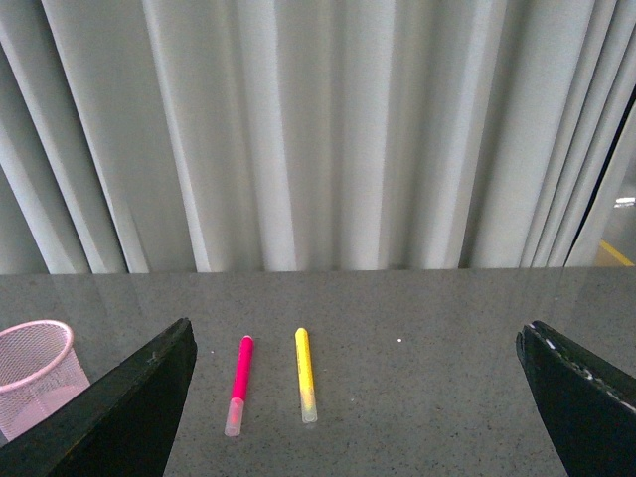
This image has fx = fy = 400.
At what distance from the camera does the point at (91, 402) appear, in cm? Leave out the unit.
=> 6.9
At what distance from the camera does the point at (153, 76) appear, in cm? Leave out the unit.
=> 53.3
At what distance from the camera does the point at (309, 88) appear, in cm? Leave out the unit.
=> 55.8
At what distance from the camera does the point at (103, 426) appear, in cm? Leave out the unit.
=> 6.5
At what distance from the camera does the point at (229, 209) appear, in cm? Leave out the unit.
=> 66.3
